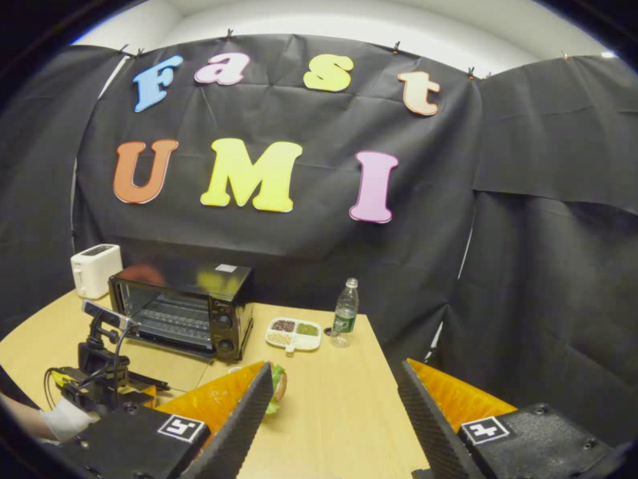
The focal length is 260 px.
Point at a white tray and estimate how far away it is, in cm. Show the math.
Location: (303, 341)
Edge pixels: (265, 331), (320, 340)
Apparent size = √((320 − 265)² + (340 − 331)²) = 56 px
True size ≈ 16.0 cm
Distance = focal length × true size ÷ apparent size = 260 × 16.0 ÷ 56 = 74.3 cm
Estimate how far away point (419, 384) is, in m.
0.111
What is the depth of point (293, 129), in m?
0.826
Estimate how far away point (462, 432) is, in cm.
6.5
